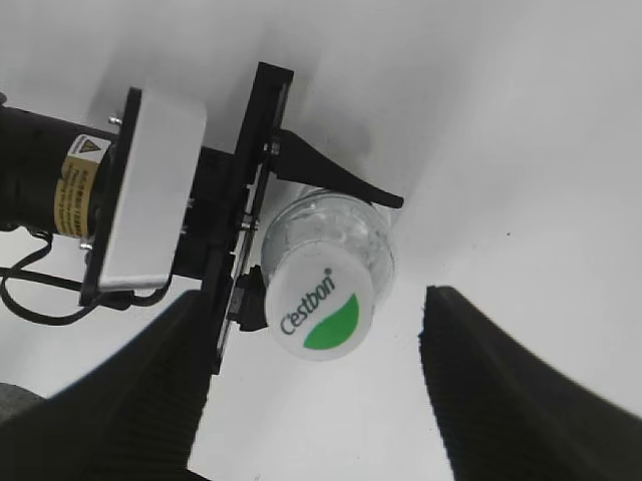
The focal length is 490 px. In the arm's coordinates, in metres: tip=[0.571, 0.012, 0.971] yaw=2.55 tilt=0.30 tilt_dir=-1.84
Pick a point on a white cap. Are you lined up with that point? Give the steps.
White cap: pixel (319, 298)
Spot straight below the gripper: (326, 288)
Gap right in the picture ~ -0.002 m
Gap up in the picture ~ -0.003 m
Picture right, in the arm's axes = (cos(yaw), sin(yaw)) = (cos(2.55), sin(2.55)) = (-0.830, 0.558)
Picture up, in the arm's axes = (-sin(yaw), cos(yaw)) = (-0.558, -0.830)
Move = gap right * picture right + gap up * picture up = -0.002 * (-0.830, 0.558) + (-0.003) * (-0.558, -0.830) = (0.003, 0.001) m
New position = tip + move = (0.571, 0.012) + (0.003, 0.001) = (0.574, 0.013) m
Length of the move = sqrt(0.003**2 + 0.001**2) = 0.003 m
Lined up (within 0.02 m)? 0.003 < 0.02, so yes
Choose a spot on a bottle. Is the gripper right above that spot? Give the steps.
Bottle: pixel (326, 253)
Spot straight below the gripper: (326, 288)
Gap right in the picture ~ 0.000 m
Gap up in the picture ~ 0.011 m
Picture right, in the arm's axes = (cos(yaw), sin(yaw)) = (cos(2.55), sin(2.55)) = (-0.830, 0.558)
Picture up, in the arm's axes = (-sin(yaw), cos(yaw)) = (-0.558, -0.830)
Move = gap right * picture right + gap up * picture up = 0.000 * (-0.830, 0.558) + 0.011 * (-0.558, -0.830) = (-0.006, -0.009) m
New position = tip + move = (0.571, 0.012) + (-0.006, -0.009) = (0.565, 0.003) m
Length of the move = sqrt((-0.006)**2 + (-0.009)**2) = 0.011 m
Lined up (within 0.02 m)? 0.011 < 0.02, so yes
